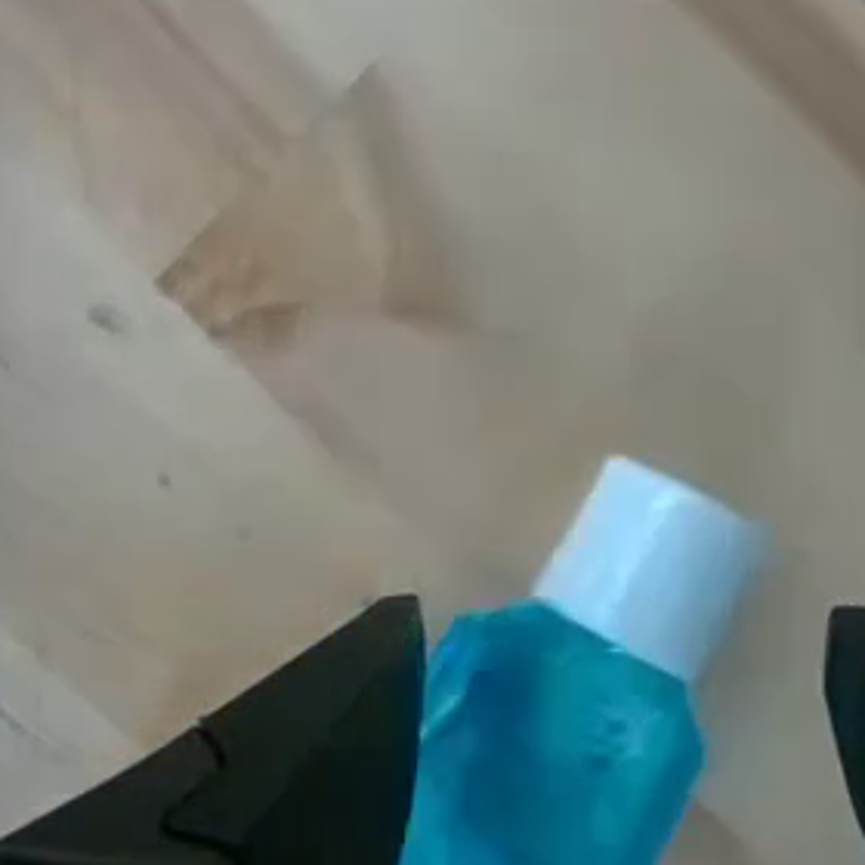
Prompt: If the camera panned left, would the white cap located at x=656, y=563's distance from the centre of the view grow?
Response: yes

Prompt: Could the gripper sweep through the whole left half of the photo and hit the white cap located at x=656, y=563?
Response: no

Prompt: With y measured downward from the top of the image, whose center has the higher y number, the small teal bottle located at x=560, y=739 or the white cap located at x=656, y=563?
Response: the small teal bottle

